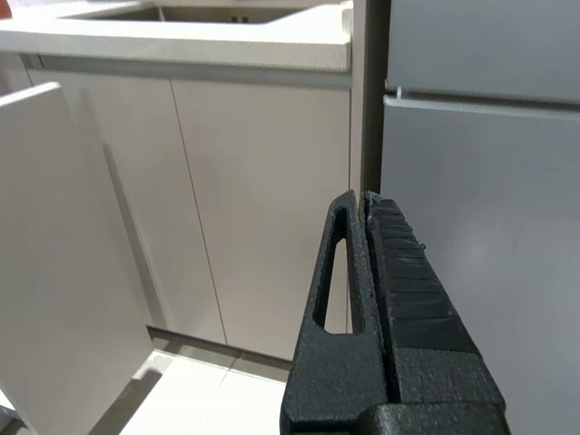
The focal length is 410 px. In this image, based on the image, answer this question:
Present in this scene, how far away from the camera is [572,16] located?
42.1 cm

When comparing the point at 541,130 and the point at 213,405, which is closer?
the point at 541,130

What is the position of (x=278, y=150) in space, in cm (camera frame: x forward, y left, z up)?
(71.2, 1.9, 11.4)

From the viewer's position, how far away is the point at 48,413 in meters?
0.832

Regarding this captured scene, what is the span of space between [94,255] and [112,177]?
0.547 ft

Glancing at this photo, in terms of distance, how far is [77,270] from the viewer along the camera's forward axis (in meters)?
0.834

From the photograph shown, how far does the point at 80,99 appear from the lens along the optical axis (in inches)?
32.34

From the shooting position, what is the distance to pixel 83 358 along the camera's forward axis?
0.888m

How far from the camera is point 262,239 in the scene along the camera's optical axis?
2.744 ft

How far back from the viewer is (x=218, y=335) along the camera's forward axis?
107.1 centimetres

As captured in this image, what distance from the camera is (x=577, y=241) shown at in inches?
20.35

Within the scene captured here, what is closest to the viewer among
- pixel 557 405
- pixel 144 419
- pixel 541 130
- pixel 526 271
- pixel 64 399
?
pixel 541 130

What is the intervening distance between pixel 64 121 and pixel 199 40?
29.8 centimetres

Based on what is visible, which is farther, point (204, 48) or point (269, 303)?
point (269, 303)

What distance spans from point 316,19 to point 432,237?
487 millimetres

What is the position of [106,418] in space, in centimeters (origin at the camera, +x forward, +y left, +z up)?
(104.6, 44.7, -49.4)

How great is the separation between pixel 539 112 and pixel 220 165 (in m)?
0.529

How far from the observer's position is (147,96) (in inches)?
29.93

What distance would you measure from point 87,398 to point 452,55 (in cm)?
96.4

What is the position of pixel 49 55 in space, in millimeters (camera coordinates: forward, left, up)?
(793, 436, 296)

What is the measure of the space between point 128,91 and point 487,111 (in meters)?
0.608

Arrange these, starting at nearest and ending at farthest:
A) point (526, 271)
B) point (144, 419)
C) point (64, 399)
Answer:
point (526, 271) → point (64, 399) → point (144, 419)

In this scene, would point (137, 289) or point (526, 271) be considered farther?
point (137, 289)
